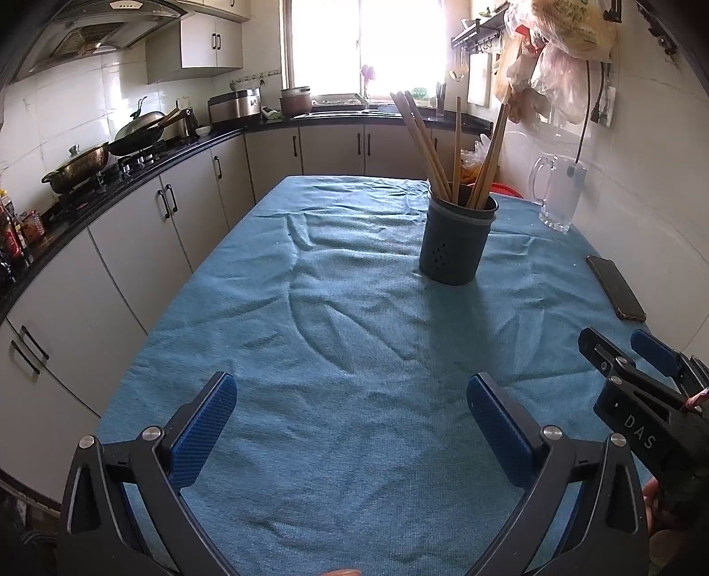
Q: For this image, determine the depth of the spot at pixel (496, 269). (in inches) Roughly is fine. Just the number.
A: 13
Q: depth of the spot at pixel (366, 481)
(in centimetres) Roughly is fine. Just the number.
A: 16
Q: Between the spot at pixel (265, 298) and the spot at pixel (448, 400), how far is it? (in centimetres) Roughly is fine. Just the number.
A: 21
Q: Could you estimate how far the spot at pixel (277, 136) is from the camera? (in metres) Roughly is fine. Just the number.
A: 1.36
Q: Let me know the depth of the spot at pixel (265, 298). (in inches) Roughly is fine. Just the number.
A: 12
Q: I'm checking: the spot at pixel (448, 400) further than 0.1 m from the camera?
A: Yes.
